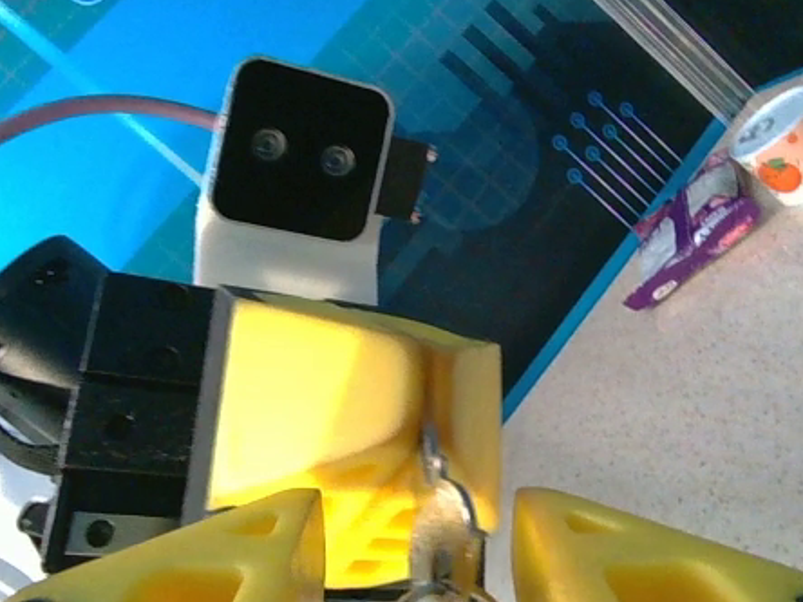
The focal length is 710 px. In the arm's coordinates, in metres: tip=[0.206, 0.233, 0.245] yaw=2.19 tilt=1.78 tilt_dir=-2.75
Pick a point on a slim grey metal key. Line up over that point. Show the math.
Slim grey metal key: at (451, 516)
Where the gripper would land: (430, 535)
Offset right in the image ≈ 0.004 m
Offset up in the image ≈ 0.000 m
Image right, in the arm's axes = (cos(yaw), sin(yaw)) = (cos(2.19), sin(2.19)) = (-0.580, 0.814)
Image up, in the arm's axes = (-sin(yaw), cos(yaw)) = (-0.814, -0.580)
Move = offset right × image right + offset up × image up = 0.004 × (-0.580, 0.814) + 0.000 × (-0.814, -0.580) = (-0.002, 0.003) m
Goal = tip + move = (0.206, 0.233) + (-0.002, 0.003) = (0.204, 0.236) m
Length of the move = √((-0.002)² + 0.003²) = 0.004 m
Lined up to begin with (within 0.02 m)? 0.004 < 0.02, so yes
